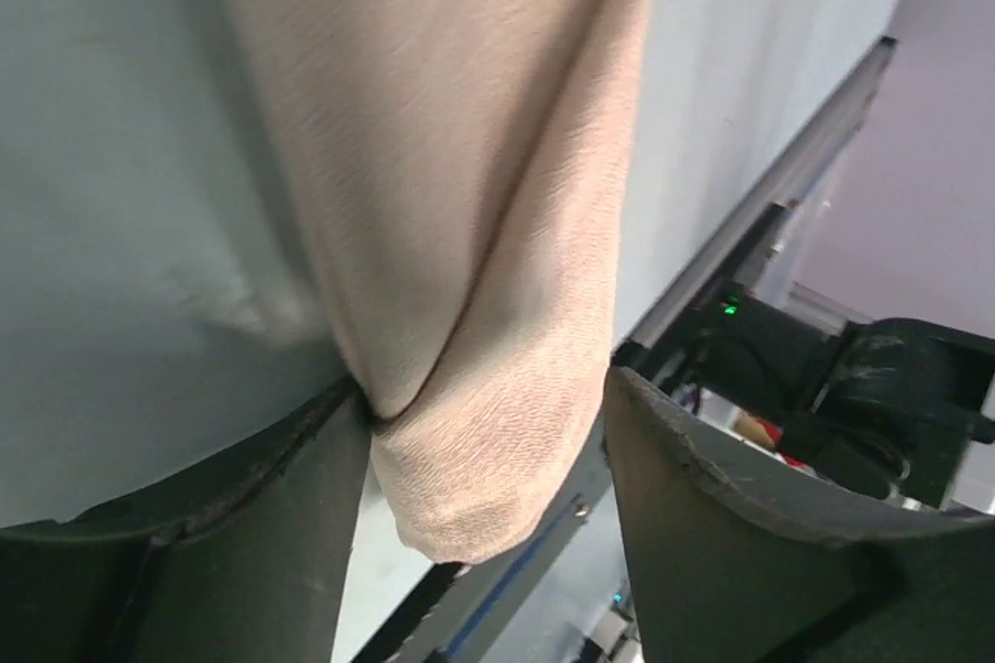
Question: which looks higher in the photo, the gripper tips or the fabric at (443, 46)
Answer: the fabric at (443, 46)

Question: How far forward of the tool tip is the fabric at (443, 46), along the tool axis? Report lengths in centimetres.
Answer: 1.7 cm

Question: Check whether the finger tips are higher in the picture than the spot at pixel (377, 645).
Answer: yes

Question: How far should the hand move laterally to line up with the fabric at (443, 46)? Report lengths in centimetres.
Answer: left by 0.5 cm

